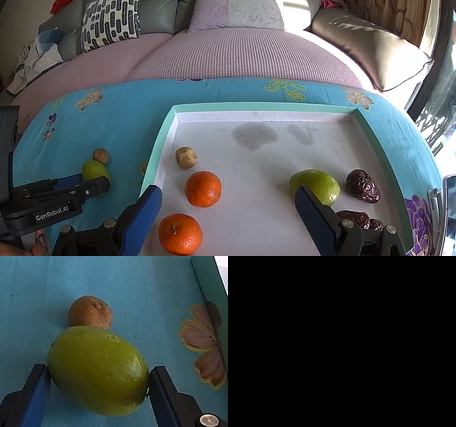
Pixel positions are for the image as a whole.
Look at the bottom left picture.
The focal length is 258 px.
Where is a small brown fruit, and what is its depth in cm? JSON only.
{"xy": [89, 311], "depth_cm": 14.3}
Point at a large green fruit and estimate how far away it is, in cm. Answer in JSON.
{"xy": [99, 370], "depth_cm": 10.2}
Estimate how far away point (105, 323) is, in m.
0.14
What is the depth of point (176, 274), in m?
0.21
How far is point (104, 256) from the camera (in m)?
0.20
